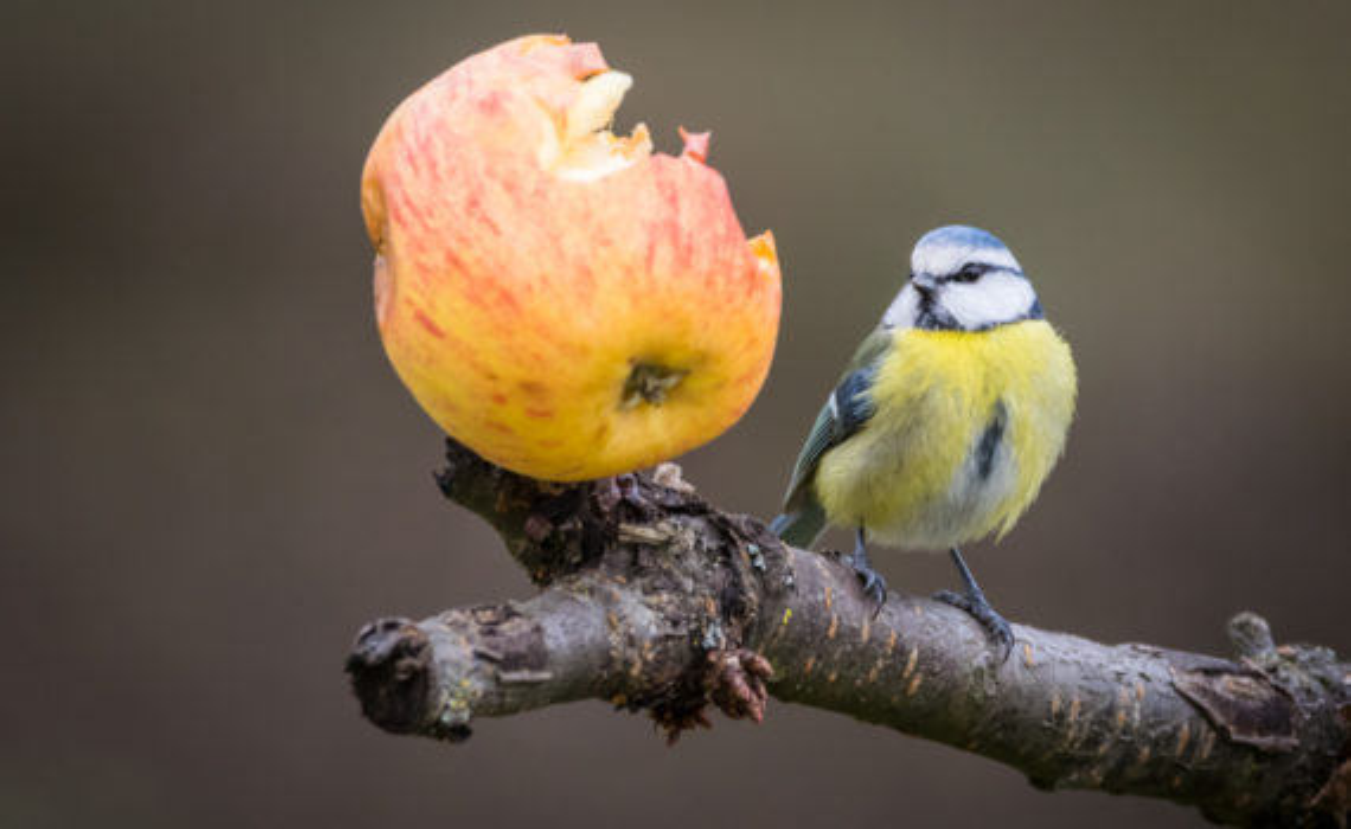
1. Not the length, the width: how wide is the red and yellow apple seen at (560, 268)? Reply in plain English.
It measures about 7.7 cm.
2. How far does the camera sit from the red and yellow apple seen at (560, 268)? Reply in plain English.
Depth: 33.2 cm.
